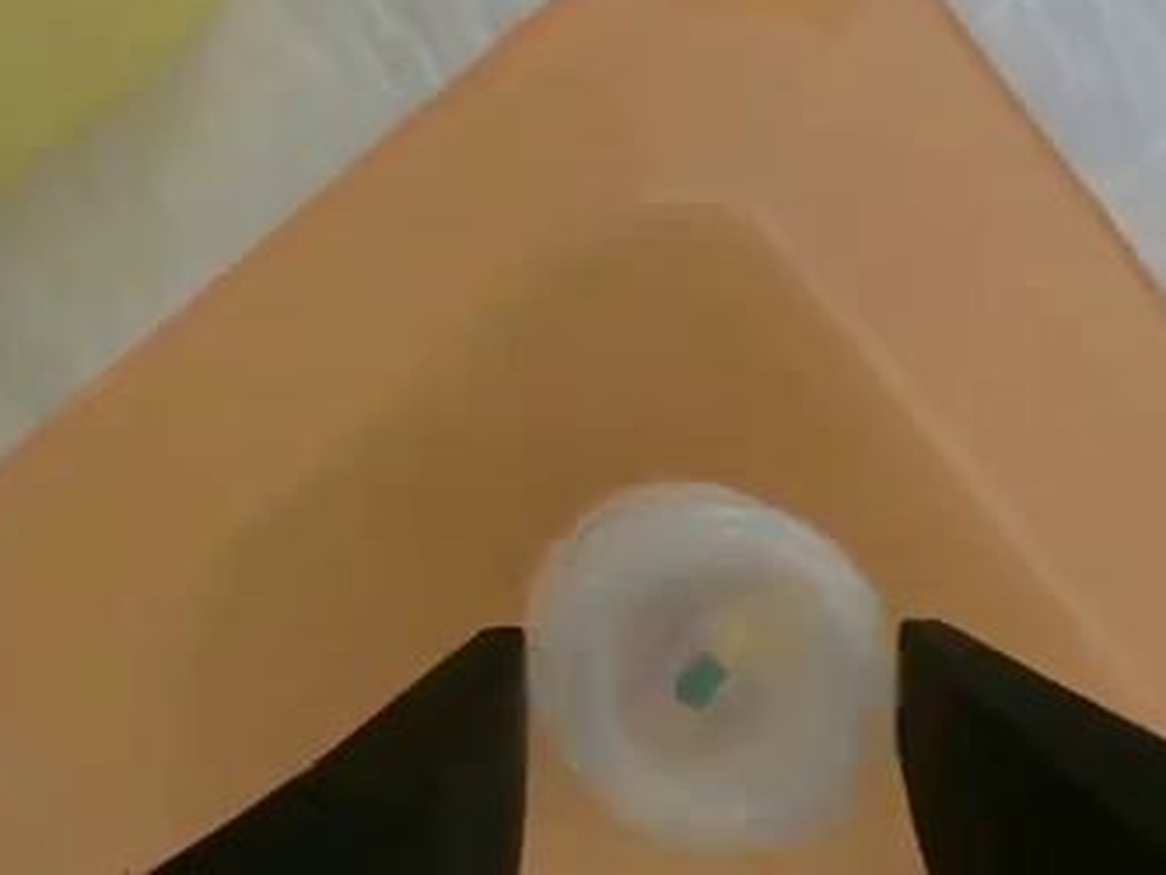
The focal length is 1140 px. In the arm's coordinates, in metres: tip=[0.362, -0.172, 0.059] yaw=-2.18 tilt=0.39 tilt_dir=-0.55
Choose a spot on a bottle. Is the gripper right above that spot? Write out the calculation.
Bottle: at (698, 698)
Going straight down, the gripper lands at: (719, 649)
Offset right in the picture: about -0.003 m
Offset up in the picture: about -0.007 m
Picture right, in the arm's axes = (cos(yaw), sin(yaw)) = (cos(-2.18), sin(-2.18)) = (-0.572, -0.820)
Picture up, in the arm's axes = (-sin(yaw), cos(yaw)) = (0.820, -0.572)
Move = offset right * picture right + offset up * picture up = -0.003 * (-0.572, -0.820) + (-0.007) * (0.820, -0.572) = (-0.004, 0.006) m
Goal = tip + move = (0.362, -0.172) + (-0.004, 0.006) = (0.358, -0.166) m
Distance to move = sqrt((-0.004)^2 + 0.006^2) = 0.007 m
Lined up (within 0.02 m)? 0.007 < 0.02, so yes
